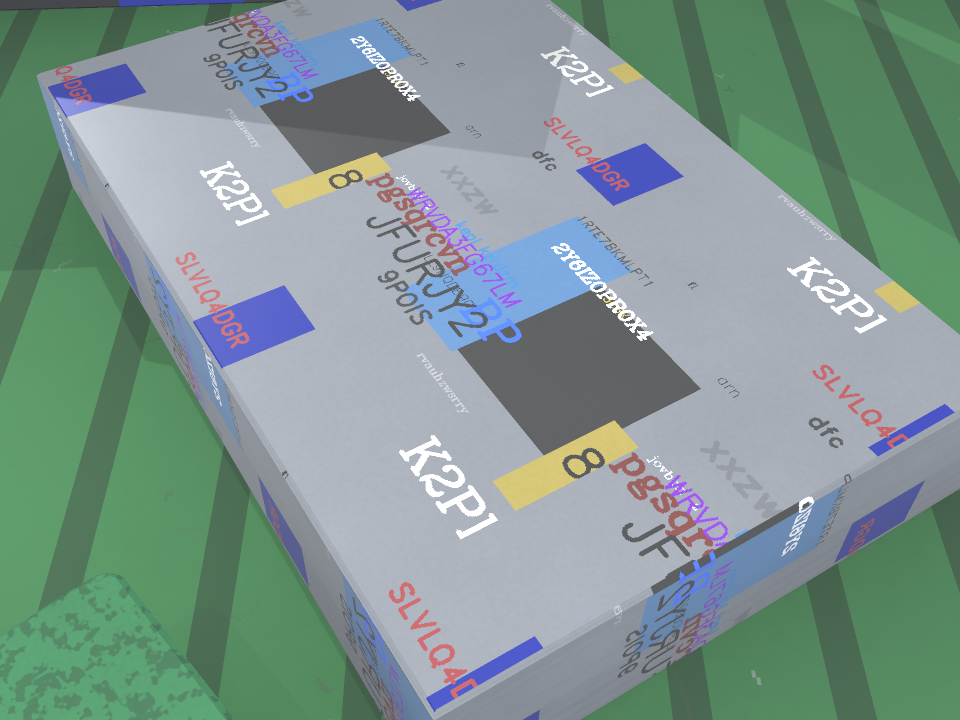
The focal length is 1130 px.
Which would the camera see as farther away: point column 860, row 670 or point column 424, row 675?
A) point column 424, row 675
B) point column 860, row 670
B
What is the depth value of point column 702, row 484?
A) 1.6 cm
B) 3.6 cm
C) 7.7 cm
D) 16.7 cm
D
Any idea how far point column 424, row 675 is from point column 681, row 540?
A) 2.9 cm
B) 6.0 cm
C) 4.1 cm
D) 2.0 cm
C
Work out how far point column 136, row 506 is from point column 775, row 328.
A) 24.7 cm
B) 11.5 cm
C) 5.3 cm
B
